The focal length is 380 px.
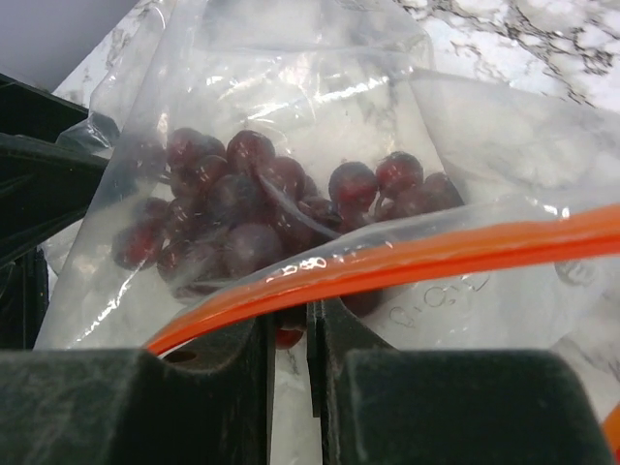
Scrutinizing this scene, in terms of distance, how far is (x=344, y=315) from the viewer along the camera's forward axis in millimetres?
100

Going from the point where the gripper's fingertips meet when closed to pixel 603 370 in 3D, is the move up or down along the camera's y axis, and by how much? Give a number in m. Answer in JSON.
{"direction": "down", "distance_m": 0.026}

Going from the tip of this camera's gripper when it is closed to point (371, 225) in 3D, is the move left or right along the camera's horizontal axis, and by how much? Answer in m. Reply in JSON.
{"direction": "right", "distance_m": 0.030}

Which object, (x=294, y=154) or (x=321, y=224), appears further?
(x=294, y=154)

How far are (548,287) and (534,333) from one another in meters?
0.018

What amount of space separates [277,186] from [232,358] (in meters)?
0.103

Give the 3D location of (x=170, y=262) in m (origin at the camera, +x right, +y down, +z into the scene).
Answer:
(-0.061, 0.012, 0.164)

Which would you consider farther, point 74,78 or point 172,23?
point 74,78

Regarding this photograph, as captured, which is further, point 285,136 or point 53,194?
point 285,136

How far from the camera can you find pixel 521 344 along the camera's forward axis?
0.442 ft

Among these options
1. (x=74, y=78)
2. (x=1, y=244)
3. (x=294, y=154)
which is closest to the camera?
(x=1, y=244)

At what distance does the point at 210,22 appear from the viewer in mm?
317

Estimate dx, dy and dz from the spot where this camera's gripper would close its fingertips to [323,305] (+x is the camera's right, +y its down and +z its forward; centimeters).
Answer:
(1.0, 0.2, -4.3)

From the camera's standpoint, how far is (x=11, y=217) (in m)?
0.142

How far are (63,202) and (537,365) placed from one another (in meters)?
0.169

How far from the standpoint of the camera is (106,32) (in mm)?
463

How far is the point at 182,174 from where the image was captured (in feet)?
0.579

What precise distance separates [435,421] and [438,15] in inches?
9.11

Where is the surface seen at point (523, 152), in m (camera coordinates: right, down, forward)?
(0.089, -0.034, 0.159)

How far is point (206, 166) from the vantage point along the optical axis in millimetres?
172

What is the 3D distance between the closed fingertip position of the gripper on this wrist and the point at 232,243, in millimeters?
29

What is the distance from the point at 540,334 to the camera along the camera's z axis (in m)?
0.133

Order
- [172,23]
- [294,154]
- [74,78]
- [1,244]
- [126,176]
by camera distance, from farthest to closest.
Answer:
[74,78] → [172,23] → [294,154] → [126,176] → [1,244]

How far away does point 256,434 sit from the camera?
0.062 metres

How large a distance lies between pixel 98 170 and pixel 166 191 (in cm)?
3.4

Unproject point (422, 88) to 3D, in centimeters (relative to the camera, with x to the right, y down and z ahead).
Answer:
(5.7, -7.5, 19.5)

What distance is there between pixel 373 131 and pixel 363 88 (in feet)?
0.102
